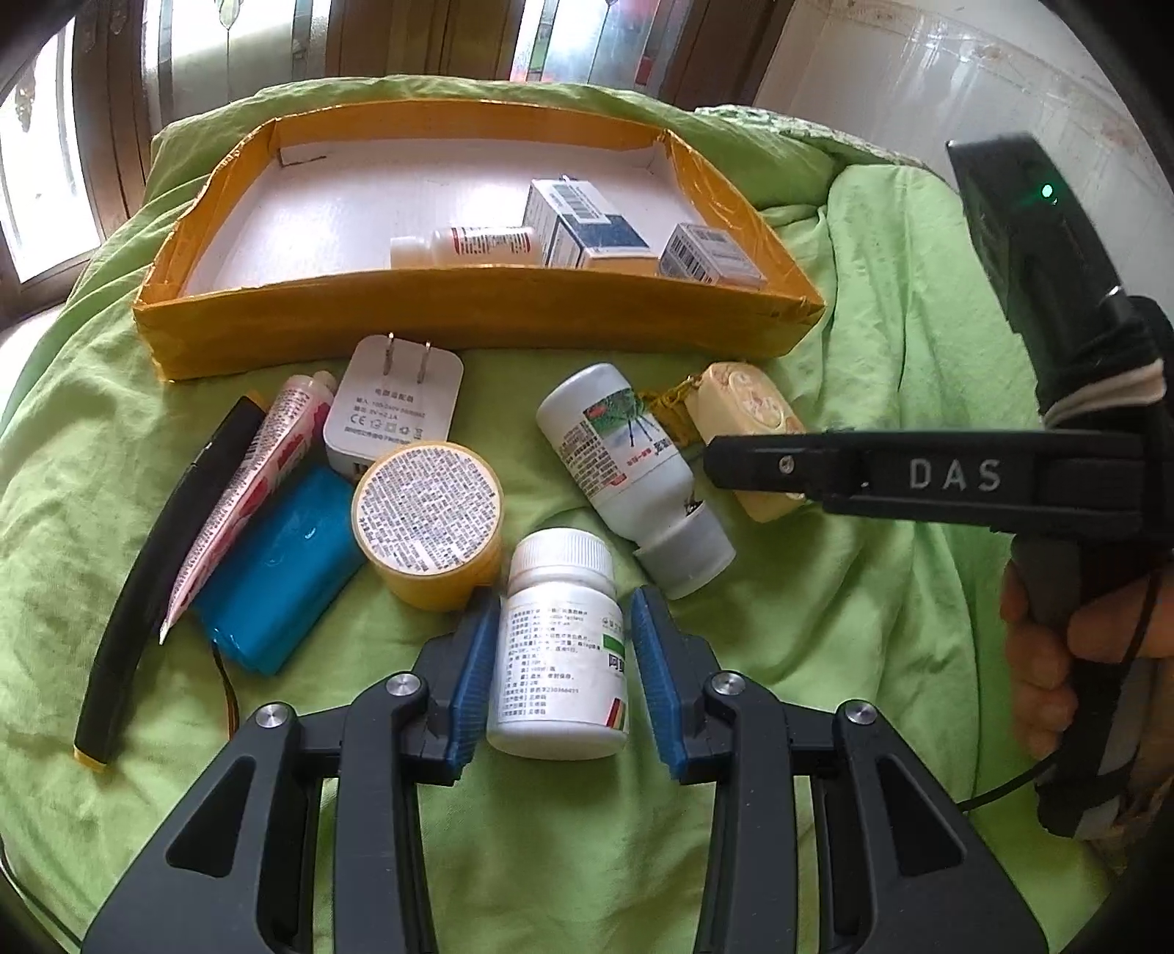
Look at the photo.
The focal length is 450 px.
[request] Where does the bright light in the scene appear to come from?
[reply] Daylight comes in through the glass panes in the background.
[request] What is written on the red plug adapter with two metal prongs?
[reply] The plug adapter is white, not red.
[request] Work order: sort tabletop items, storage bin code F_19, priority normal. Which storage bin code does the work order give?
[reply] F_19
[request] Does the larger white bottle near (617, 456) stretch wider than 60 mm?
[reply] No.
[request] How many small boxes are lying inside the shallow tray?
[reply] There are two small boxes inside the tray.
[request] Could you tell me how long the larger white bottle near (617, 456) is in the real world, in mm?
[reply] 79
